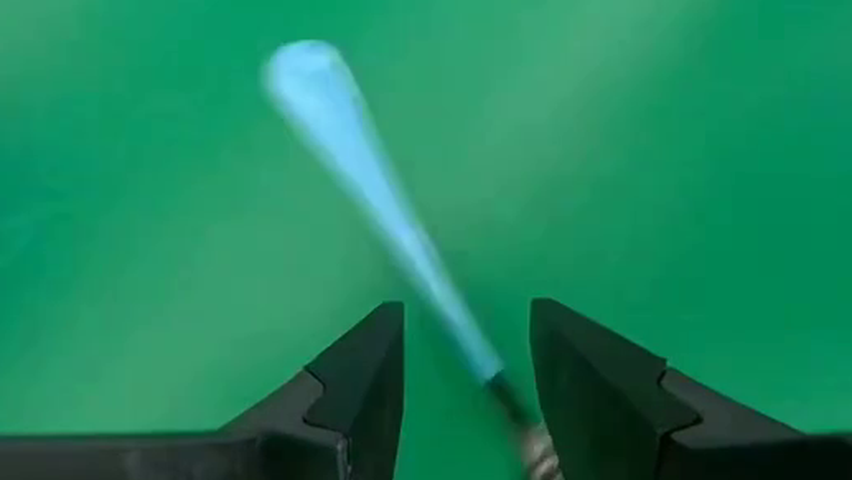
1. alignment move for the light blue handle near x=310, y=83? Reply in plain English.
You point straight at the light blue handle after moving 4.3 centimetres to the left and 4.4 centimetres up.
2. The light blue handle: still ahead of the fingertips after they advance 4 centimetres in the direction they face?
Yep.
